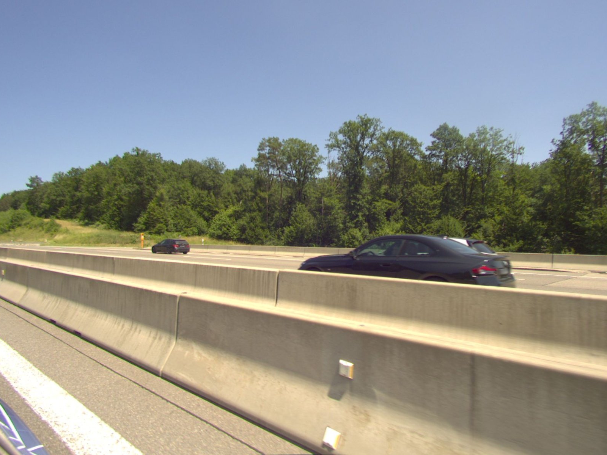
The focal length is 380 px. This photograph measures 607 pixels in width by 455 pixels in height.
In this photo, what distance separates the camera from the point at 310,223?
6661 centimetres

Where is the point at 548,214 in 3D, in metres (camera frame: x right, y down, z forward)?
(34.28, -1.85, 52.87)

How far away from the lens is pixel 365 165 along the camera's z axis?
190ft

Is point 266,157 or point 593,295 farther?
point 266,157

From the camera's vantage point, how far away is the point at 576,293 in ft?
10.8

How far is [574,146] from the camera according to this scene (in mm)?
48865

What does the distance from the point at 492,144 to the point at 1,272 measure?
6031cm

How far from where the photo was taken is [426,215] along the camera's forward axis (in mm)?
51205

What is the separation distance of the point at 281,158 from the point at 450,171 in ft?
95.9

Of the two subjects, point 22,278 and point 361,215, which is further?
point 361,215

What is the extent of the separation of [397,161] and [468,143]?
34.2ft

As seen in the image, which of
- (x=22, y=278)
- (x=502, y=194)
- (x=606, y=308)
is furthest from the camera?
(x=502, y=194)

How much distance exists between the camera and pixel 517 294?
3605 millimetres

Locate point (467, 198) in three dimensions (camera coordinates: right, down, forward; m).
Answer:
(29.10, -4.93, 66.82)

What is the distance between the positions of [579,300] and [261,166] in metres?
70.4

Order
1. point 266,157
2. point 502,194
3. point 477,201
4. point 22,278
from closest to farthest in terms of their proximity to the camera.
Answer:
point 22,278 → point 502,194 → point 477,201 → point 266,157

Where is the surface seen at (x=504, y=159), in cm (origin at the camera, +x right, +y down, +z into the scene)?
(2951, -981, 5546)

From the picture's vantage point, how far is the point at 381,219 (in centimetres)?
5629

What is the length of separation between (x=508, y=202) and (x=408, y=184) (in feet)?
56.2

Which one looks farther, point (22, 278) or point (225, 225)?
point (225, 225)

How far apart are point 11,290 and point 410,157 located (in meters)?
59.5

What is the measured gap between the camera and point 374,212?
5712cm

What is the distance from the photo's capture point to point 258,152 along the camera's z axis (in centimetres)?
7291
